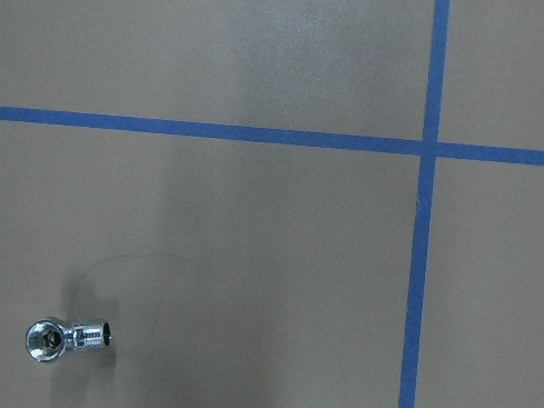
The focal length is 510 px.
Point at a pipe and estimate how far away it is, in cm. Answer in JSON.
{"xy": [66, 337], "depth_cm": 30.9}
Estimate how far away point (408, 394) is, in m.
0.338
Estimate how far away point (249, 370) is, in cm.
34.8
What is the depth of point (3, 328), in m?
0.363
